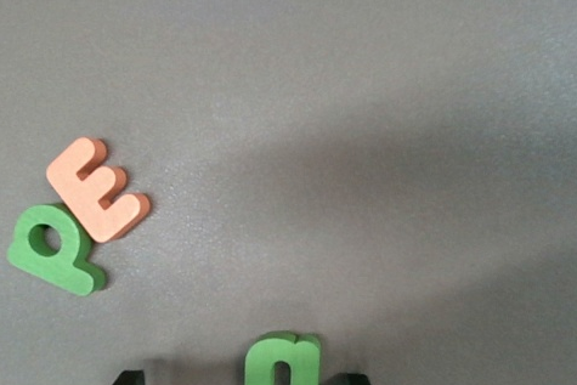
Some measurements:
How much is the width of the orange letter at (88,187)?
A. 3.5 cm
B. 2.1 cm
B. 2.1 cm

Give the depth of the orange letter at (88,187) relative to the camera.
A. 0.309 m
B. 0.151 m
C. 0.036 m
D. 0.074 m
B. 0.151 m

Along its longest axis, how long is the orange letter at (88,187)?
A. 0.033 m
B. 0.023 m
A. 0.033 m

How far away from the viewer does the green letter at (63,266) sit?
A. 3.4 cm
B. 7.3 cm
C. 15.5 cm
C. 15.5 cm

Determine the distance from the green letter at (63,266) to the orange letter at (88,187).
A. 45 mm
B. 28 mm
B. 28 mm

